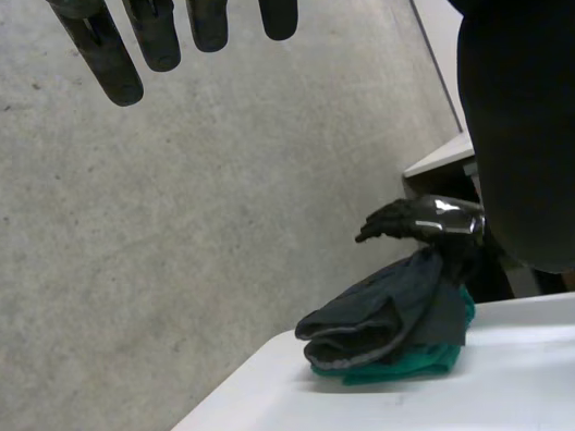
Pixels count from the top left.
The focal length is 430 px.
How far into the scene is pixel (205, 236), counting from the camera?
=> Its depth is about 86.4 cm.
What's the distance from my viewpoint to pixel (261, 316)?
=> Its depth is about 93.0 cm.
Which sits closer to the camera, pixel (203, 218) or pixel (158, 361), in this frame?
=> That would be pixel (158, 361).
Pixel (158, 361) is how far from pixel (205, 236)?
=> Estimated: 25.2 cm.
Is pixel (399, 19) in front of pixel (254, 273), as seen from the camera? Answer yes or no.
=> no
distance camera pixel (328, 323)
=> Approximately 58.3 cm.
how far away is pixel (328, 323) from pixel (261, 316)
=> ~37.0 cm
